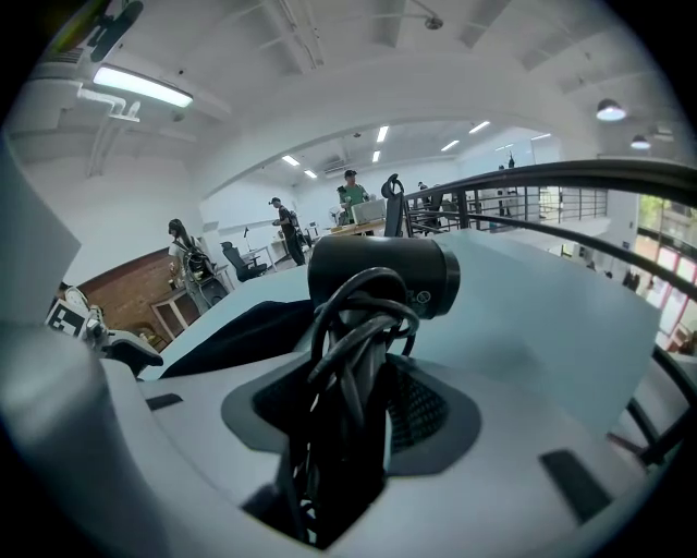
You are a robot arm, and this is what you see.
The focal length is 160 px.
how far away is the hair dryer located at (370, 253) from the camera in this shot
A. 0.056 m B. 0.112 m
B
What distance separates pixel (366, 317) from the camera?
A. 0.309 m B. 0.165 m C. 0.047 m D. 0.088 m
D
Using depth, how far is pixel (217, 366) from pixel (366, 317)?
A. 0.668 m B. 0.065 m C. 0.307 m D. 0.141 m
C
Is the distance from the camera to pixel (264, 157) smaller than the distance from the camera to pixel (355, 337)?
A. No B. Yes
A
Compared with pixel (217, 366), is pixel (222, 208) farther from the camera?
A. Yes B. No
A
